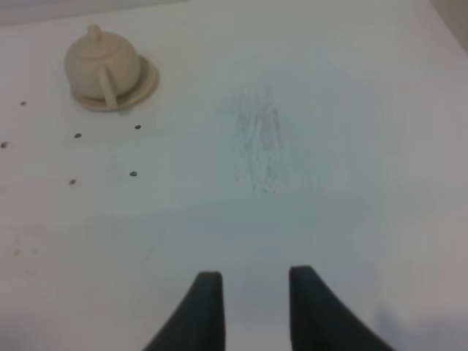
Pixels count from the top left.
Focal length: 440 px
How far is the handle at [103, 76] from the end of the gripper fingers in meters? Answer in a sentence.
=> The handle at [103, 76] lies roughly 0.438 metres from the fingertips.
